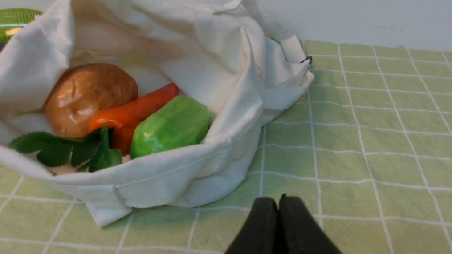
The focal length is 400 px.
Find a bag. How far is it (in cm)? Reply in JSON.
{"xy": [215, 49], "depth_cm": 36.0}
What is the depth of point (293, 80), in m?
0.425
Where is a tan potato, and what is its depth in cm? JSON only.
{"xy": [95, 87], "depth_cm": 32.8}
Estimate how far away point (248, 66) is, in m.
0.328
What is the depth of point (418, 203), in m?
0.333
